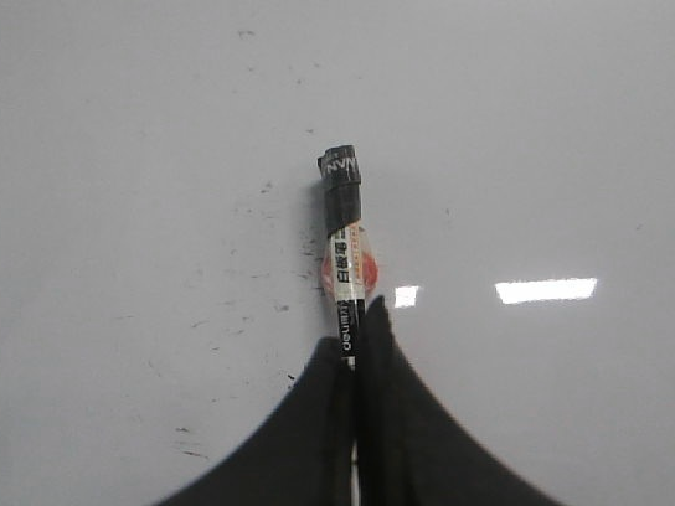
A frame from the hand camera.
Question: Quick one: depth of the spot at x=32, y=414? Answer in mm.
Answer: It's about 332 millimeters away.

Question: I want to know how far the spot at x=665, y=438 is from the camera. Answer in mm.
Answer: Approximately 323 millimeters.

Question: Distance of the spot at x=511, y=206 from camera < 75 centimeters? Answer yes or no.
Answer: Yes

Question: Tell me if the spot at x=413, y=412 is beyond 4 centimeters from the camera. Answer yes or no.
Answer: Yes

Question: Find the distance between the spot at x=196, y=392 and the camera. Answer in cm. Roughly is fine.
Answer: Somewhere near 33 centimeters.

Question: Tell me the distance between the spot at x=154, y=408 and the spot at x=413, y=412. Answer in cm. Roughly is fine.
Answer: Around 27 centimeters.

